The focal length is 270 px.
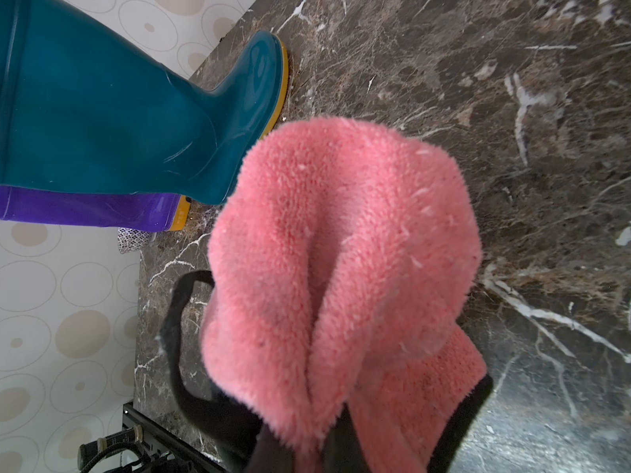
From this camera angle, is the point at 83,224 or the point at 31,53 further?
the point at 83,224

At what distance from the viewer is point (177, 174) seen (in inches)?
13.17

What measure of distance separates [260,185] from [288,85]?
354 millimetres

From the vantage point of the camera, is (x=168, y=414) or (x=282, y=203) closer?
(x=282, y=203)

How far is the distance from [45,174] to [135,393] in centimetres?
59.5

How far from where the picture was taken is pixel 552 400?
0.590ft

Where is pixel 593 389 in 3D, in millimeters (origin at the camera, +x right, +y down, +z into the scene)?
(172, 89, 169)

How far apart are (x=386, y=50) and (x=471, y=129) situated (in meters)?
0.130

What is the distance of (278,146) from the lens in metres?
0.084

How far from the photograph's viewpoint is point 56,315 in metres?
0.602

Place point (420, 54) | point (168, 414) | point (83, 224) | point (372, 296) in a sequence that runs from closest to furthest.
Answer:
1. point (372, 296)
2. point (420, 54)
3. point (83, 224)
4. point (168, 414)

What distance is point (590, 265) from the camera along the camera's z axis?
0.174 meters

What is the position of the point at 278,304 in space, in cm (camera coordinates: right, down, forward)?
(-1.1, 1.8, 7.4)

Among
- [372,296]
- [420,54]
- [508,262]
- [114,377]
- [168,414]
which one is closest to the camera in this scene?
[372,296]

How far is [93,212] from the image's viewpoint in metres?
0.408

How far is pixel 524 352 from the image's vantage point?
0.191 meters

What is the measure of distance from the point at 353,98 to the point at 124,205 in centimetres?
41.9

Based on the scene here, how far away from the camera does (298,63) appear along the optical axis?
37.1 centimetres

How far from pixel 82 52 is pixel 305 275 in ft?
1.016

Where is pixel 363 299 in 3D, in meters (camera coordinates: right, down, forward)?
(0.013, 0.016, 0.074)

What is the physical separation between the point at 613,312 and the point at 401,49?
264 mm

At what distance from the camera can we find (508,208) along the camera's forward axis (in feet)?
0.669

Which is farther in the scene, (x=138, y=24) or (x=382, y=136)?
(x=138, y=24)
